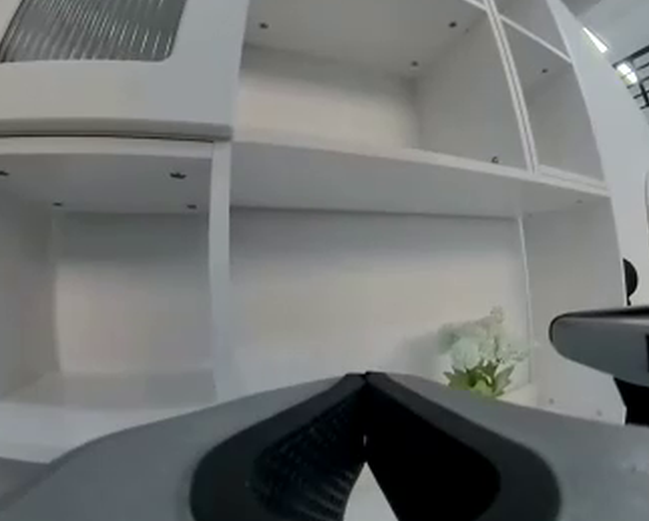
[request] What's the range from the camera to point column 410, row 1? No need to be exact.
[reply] around 374 millimetres
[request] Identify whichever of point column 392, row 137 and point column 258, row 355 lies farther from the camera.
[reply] point column 392, row 137
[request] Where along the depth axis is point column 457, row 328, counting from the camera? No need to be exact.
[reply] around 441 millimetres
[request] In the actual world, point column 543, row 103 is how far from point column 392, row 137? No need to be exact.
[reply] around 399 millimetres
